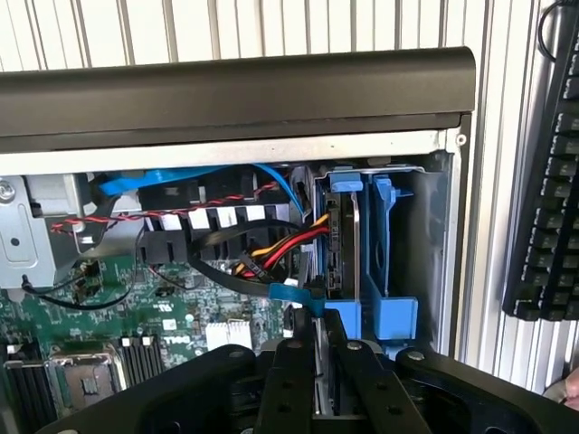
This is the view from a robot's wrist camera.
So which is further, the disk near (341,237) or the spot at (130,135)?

The disk near (341,237).

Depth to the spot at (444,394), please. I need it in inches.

3.6 in.

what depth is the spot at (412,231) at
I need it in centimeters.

24.7 cm.

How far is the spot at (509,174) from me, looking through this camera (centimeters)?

35.2 cm.

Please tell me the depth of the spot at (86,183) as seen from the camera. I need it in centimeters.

19.3 cm.

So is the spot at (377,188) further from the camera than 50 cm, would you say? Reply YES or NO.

NO.

